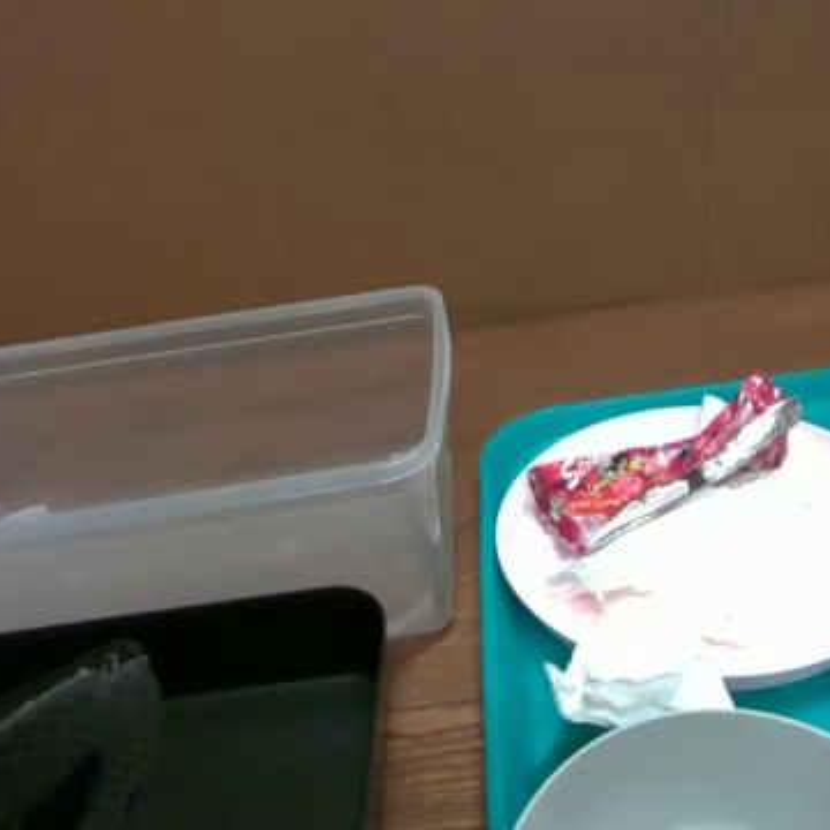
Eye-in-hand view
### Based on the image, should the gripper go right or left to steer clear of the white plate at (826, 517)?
left

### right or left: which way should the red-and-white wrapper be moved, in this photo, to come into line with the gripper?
left

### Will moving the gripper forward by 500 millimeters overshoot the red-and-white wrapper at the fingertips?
yep

